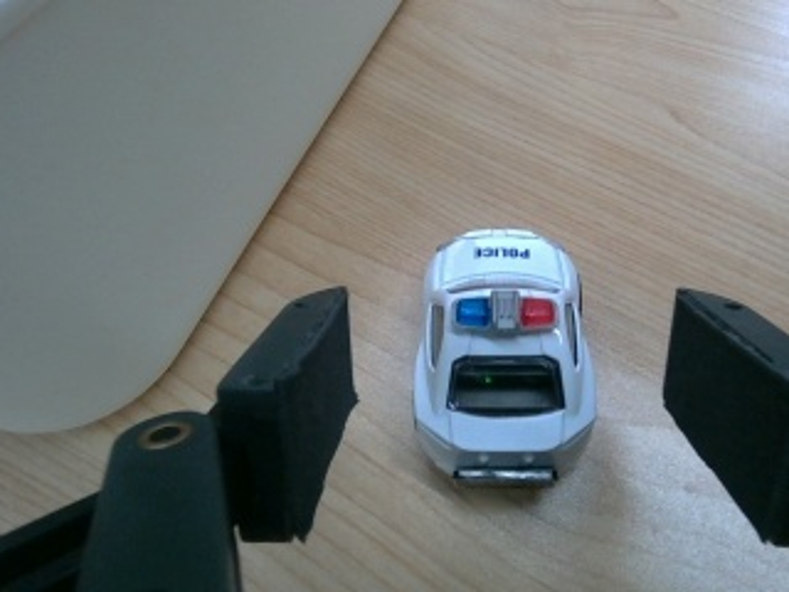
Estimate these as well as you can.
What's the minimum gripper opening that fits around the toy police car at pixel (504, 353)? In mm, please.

around 39mm

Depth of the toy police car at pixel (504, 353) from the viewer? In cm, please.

around 11.6cm

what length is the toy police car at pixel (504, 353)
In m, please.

around 0.060m

